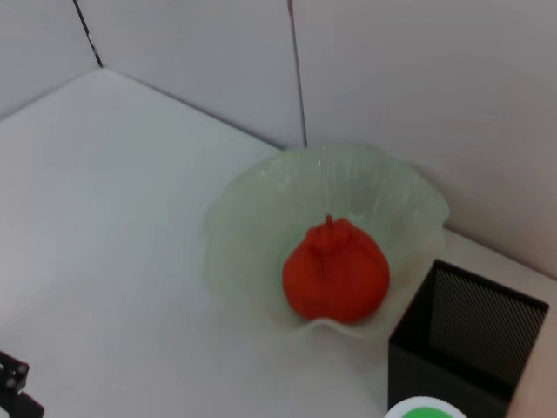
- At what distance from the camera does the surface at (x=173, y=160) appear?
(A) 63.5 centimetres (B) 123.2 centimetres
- (A) 63.5 centimetres
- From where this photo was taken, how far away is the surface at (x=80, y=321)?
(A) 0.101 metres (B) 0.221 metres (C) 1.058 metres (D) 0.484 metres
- (D) 0.484 metres
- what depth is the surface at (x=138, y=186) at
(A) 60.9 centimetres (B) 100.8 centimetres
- (A) 60.9 centimetres
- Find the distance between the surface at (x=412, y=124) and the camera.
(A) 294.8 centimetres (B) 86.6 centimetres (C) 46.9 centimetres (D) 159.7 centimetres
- (C) 46.9 centimetres
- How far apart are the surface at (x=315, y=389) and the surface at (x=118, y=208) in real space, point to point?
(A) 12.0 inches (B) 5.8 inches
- (A) 12.0 inches
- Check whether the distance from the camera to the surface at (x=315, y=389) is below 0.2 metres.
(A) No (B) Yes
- (A) No
